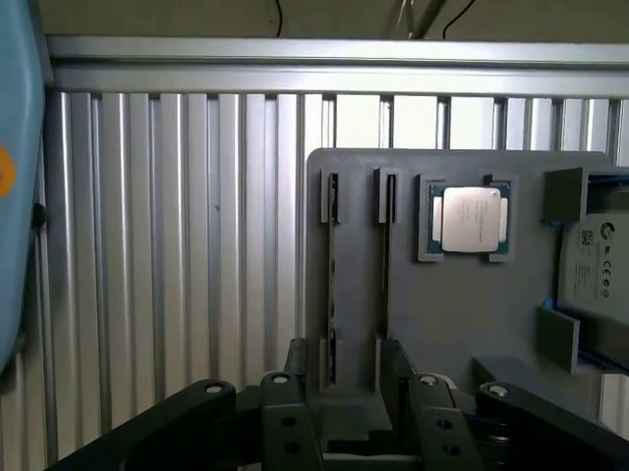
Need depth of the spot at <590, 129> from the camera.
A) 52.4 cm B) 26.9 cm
B
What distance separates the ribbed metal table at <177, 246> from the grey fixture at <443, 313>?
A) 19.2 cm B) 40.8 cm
A
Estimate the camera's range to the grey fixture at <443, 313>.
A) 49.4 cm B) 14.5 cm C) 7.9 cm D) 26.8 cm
D
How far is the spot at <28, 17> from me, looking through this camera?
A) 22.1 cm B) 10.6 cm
A
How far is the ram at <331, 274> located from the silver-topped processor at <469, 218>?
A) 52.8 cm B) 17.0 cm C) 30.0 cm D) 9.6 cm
D
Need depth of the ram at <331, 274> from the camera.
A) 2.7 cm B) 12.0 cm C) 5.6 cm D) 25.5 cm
D
